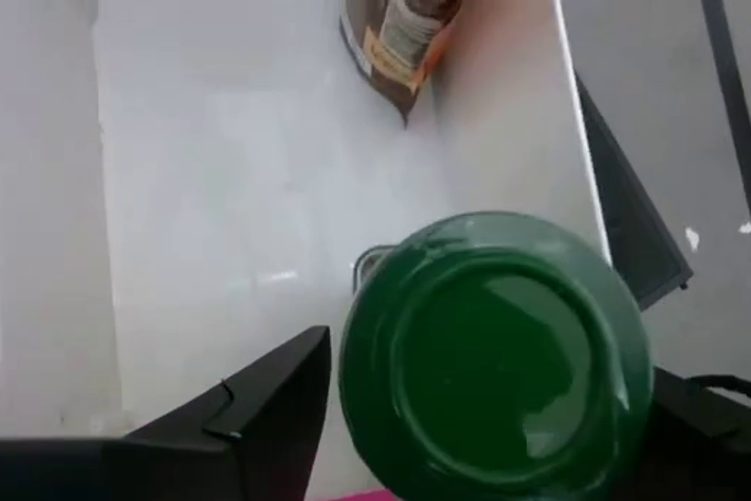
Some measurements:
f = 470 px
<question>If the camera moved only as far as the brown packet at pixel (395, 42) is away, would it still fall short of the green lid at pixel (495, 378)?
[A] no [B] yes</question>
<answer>[A]</answer>
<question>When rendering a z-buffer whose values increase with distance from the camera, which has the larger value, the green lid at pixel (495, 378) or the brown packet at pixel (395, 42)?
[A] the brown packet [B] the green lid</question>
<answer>[A]</answer>
